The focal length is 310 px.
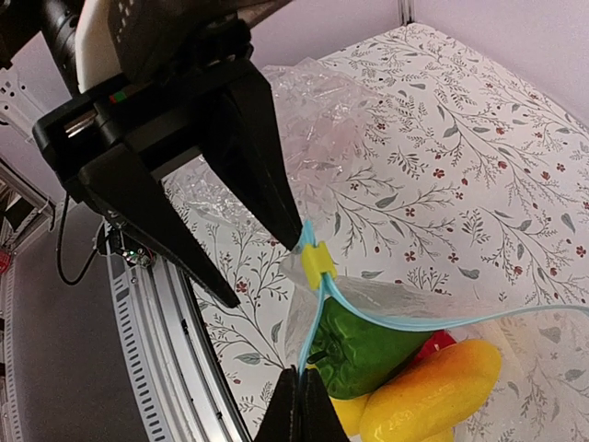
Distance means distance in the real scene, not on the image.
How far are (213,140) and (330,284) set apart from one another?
0.09 m

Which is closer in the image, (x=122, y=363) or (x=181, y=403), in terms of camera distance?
(x=181, y=403)

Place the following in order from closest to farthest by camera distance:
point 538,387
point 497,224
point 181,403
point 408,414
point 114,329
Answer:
point 408,414 → point 538,387 → point 181,403 → point 497,224 → point 114,329

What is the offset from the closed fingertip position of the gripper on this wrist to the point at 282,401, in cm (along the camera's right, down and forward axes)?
(-0.5, -0.5, -2.2)

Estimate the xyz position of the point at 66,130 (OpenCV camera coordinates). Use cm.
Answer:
(-8.5, -3.3, 9.1)

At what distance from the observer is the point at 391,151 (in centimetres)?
44.9

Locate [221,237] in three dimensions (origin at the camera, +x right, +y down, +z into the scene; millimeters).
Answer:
(-107, 25, 443)

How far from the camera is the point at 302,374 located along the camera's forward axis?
0.09 m

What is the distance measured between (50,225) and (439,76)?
901 mm

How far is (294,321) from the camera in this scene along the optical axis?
13.53 inches

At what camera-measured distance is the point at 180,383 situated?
1.122ft

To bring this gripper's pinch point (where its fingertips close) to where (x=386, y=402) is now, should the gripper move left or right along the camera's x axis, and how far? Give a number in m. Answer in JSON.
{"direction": "right", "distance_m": 0.057}

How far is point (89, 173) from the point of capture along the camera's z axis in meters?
0.09

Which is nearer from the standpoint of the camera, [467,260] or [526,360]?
[526,360]

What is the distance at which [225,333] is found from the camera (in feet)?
1.20

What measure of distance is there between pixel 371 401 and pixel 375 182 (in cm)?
30.7

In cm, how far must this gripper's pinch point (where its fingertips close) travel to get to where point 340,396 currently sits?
10.9

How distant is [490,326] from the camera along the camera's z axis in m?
0.29

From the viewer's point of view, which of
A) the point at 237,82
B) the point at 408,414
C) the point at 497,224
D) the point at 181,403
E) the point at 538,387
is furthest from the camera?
the point at 497,224

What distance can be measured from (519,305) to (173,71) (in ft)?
1.29

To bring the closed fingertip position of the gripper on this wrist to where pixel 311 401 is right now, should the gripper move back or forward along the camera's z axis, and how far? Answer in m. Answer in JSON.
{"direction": "back", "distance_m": 0.022}

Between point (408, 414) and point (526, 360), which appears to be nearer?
point (408, 414)

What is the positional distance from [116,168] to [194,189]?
1.403ft

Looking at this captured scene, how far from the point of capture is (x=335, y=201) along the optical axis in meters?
0.43

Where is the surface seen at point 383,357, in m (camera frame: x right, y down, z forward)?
(0.054, 0.085, 0.176)

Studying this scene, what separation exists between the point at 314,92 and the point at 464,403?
471 millimetres

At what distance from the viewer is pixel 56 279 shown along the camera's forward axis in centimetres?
49.0
